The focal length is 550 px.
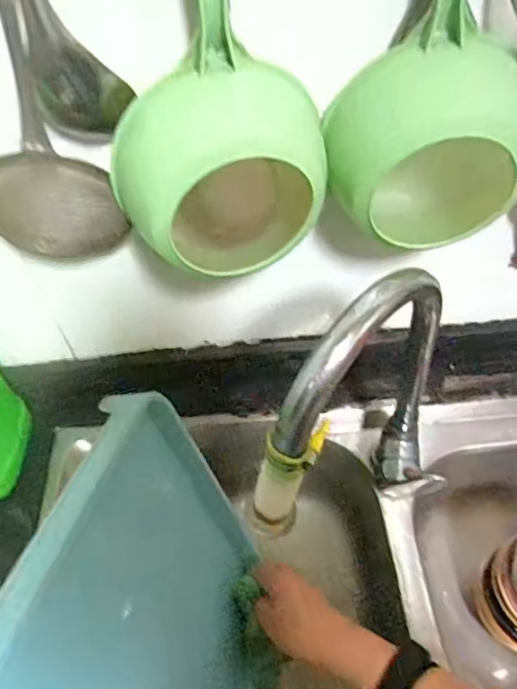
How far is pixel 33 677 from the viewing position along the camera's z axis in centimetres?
31.4

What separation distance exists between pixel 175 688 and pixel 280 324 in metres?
0.375

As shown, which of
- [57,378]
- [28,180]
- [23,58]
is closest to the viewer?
[23,58]

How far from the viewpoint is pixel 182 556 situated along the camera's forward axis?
50.2 centimetres

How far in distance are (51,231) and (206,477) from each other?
0.279 metres

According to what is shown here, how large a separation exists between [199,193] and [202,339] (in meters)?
0.234

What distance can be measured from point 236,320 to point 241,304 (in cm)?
2.3

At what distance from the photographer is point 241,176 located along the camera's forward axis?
463 mm

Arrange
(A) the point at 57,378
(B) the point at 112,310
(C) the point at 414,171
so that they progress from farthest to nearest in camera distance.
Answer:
(A) the point at 57,378 → (B) the point at 112,310 → (C) the point at 414,171

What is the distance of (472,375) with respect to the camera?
0.695 metres

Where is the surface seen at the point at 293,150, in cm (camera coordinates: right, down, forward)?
(2.5, -14.0, 39.6)

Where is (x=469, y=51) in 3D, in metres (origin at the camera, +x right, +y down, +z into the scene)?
(0.148, -0.205, 0.385)

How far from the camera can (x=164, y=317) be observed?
64.5 centimetres

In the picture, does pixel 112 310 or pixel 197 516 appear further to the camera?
pixel 112 310

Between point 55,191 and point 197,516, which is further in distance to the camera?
point 197,516

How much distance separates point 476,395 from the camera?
0.697 meters

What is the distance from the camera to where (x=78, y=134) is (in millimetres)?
464

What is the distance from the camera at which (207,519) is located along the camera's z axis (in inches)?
21.53

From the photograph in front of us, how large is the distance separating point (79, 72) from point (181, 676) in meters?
0.471

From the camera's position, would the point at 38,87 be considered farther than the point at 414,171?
No

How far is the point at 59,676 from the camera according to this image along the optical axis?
1.102ft

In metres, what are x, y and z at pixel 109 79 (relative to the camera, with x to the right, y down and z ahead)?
(-0.108, -0.192, 0.397)

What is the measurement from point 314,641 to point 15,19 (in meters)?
0.524
